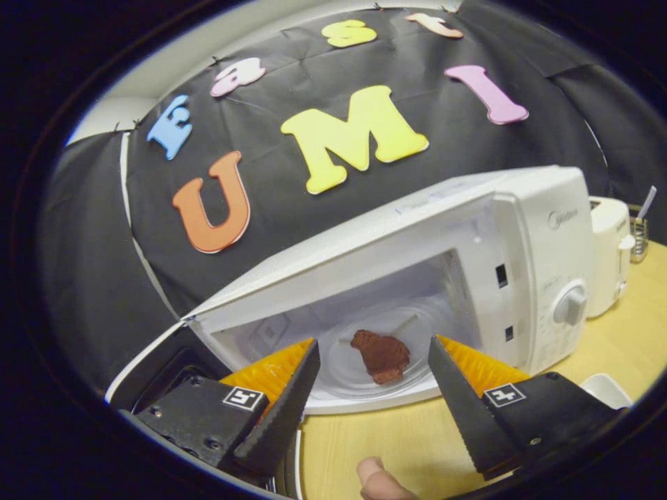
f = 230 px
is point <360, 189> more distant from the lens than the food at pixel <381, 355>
Yes.
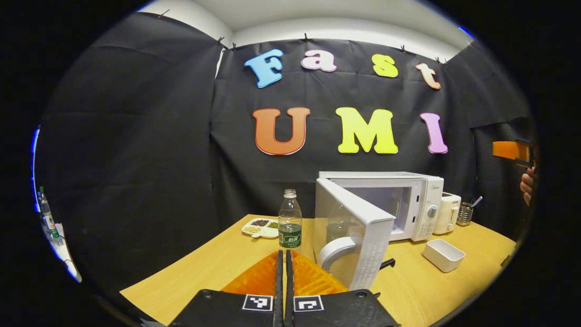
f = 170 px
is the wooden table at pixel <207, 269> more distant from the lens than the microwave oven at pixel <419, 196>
No.
